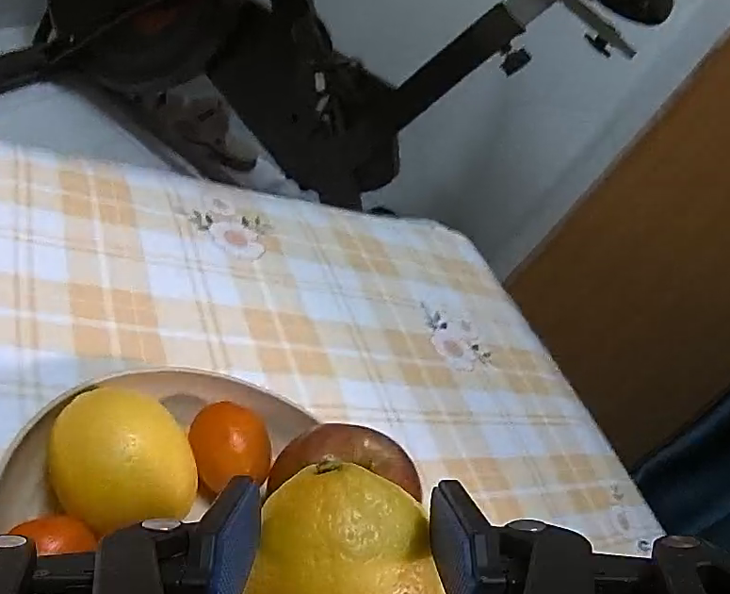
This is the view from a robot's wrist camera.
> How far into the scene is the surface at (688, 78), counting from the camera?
around 730 millimetres
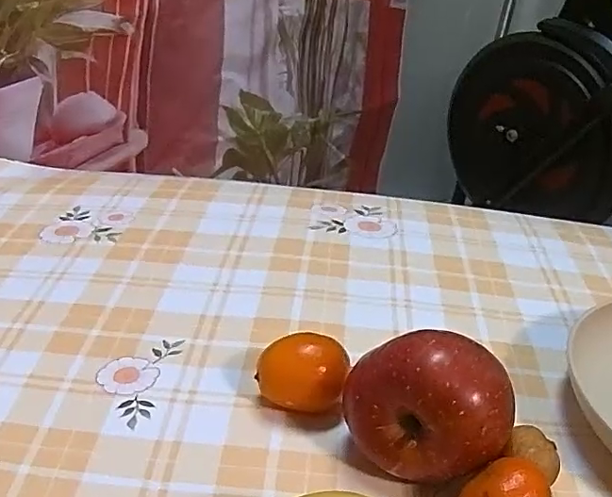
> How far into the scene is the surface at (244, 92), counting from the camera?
around 901 millimetres
